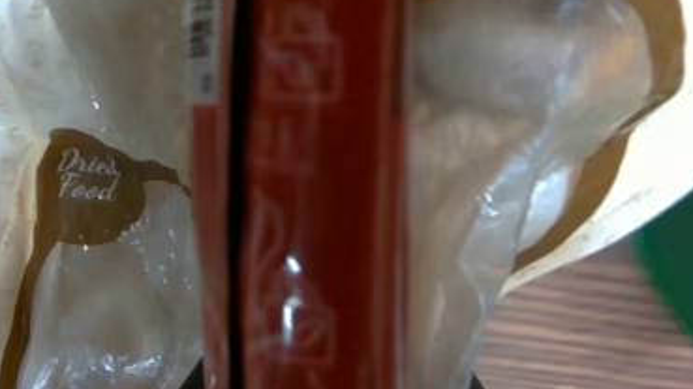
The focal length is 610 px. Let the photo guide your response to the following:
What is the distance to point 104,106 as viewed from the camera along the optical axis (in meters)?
0.130

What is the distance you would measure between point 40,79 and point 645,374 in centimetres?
17.0

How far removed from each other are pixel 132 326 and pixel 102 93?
53 millimetres

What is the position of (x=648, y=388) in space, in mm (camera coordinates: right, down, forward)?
(82, 52, 172)

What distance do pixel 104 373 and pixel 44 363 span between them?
1.4cm

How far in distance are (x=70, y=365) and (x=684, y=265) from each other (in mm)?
144

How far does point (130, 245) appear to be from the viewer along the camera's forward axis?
0.139m

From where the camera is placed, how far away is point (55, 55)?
0.410 feet

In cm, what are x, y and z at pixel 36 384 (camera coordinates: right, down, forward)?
(-7.1, 4.3, 13.7)

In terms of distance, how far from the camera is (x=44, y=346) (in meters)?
0.137

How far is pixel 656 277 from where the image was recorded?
0.530 ft

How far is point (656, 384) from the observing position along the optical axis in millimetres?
173

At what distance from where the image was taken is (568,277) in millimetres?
163

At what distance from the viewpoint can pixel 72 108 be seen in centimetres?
13.0

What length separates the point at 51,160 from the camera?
0.134 m

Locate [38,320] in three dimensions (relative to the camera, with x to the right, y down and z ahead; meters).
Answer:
(-0.071, 0.029, 0.137)

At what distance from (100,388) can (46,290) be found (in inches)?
1.01

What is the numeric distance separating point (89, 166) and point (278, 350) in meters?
0.097
